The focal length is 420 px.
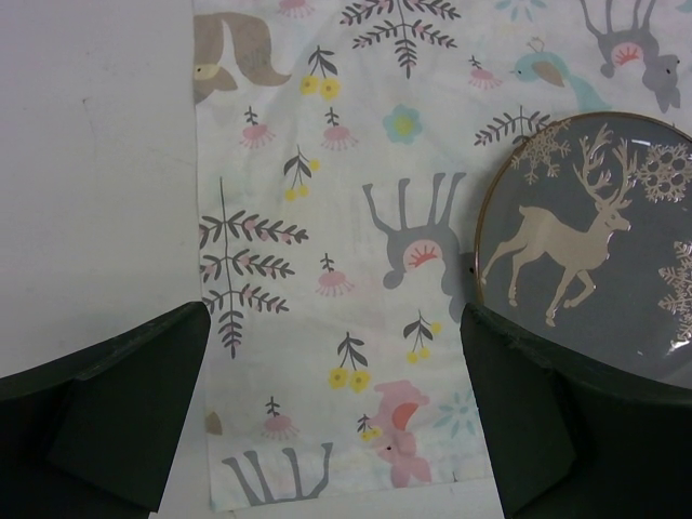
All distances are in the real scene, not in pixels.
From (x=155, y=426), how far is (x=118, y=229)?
200 millimetres

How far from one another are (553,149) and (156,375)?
0.283 m

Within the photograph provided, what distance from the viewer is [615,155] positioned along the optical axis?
29.7 centimetres

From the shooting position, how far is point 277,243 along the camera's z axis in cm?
27.8

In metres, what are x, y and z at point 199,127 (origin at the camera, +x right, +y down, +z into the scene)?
(-0.099, -0.092, 0.278)

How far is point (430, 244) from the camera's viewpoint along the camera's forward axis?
11.28 inches

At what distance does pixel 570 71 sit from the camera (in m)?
0.306

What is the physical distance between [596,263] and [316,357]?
20.7cm

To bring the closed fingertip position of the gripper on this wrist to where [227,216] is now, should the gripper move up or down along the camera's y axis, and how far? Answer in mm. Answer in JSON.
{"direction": "up", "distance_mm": 48}

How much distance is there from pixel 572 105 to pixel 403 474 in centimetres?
28.6

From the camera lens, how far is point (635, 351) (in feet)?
0.972

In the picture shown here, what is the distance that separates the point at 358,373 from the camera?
280 mm

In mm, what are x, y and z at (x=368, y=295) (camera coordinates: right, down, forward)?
(13, 20, 282)

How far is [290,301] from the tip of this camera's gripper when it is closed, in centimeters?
13.2

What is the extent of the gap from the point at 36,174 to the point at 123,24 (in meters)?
0.115

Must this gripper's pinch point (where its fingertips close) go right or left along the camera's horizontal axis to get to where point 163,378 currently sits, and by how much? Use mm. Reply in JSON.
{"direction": "left", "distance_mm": 45}

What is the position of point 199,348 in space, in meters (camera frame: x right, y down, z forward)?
(-0.051, 0.028, 0.143)

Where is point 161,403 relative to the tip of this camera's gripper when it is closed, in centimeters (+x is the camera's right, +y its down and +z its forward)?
(-4.5, 2.1, -3.5)

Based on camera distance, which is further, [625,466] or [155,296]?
[155,296]

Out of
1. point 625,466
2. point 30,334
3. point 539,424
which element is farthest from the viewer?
point 30,334

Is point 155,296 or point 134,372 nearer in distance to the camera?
point 134,372

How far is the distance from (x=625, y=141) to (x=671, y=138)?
3.5 centimetres

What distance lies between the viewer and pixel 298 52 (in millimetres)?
286

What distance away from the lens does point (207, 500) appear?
269 mm

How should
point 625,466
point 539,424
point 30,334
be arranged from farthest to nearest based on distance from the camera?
point 30,334
point 539,424
point 625,466

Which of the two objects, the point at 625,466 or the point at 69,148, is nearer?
the point at 625,466

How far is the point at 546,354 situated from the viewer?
94 millimetres
